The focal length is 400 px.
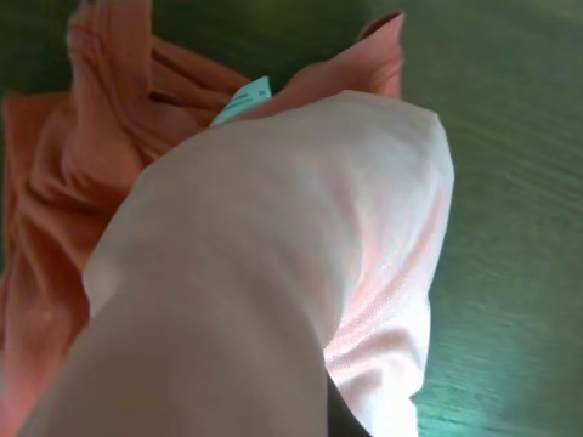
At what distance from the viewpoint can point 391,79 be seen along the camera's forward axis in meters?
0.204

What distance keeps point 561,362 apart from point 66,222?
30.1cm

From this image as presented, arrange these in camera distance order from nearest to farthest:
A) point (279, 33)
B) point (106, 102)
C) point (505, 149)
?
1. point (106, 102)
2. point (279, 33)
3. point (505, 149)

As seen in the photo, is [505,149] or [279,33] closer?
[279,33]

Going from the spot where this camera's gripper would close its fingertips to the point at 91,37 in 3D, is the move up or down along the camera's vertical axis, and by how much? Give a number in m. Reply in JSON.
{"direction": "up", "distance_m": 0.105}

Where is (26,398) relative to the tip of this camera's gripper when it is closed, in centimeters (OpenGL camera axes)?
(-12.0, -5.2, -8.4)

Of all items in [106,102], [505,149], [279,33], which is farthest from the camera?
[505,149]

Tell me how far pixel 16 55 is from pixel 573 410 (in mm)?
398

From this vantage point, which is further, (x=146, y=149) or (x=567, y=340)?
(x=567, y=340)

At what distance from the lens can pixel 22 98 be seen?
185 mm

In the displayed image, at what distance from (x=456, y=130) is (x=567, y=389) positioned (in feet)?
0.596

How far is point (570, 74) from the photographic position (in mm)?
249

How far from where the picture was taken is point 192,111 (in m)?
0.190

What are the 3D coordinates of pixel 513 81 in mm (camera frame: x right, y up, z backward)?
(134, 83, -244)

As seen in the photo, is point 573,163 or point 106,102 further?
point 573,163

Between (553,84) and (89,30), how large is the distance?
0.850ft

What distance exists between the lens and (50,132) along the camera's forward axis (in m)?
0.169

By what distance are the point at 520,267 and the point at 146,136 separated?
231mm

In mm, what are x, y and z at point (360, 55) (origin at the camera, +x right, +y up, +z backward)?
(34, 81, -196)

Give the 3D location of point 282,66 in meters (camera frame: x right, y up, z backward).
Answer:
(-0.006, 0.087, -0.225)

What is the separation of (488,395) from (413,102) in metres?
0.188

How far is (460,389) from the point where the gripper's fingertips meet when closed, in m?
0.203

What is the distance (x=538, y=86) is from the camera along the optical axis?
24.6 centimetres

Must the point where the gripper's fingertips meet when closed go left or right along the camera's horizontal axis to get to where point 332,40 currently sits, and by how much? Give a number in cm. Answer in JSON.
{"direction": "right", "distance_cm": 2.9}

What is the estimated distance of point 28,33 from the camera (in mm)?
206

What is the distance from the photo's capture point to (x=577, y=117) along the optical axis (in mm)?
251

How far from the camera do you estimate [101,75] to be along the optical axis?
15.6 centimetres
